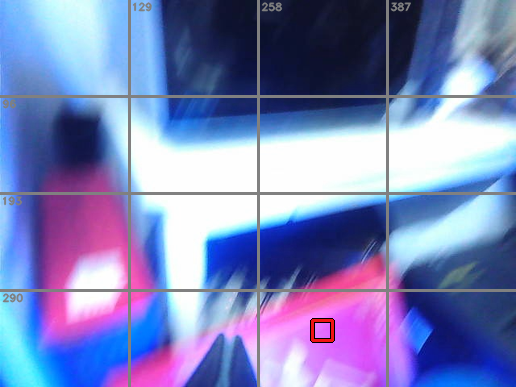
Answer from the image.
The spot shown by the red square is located 44.2 centimeters from the end effector's fingertips.
